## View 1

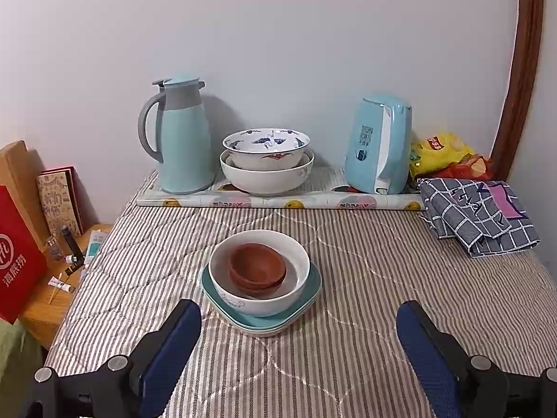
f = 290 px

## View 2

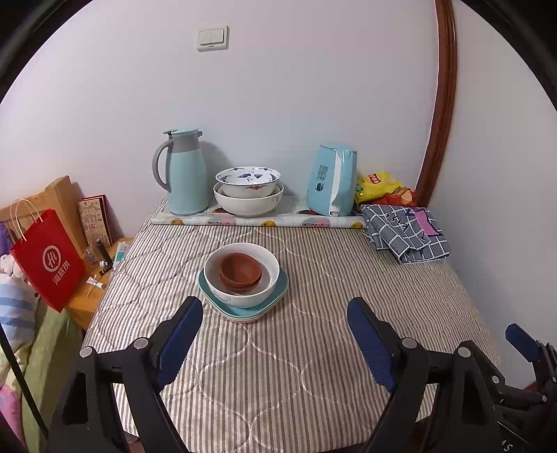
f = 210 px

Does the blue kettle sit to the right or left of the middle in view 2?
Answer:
left
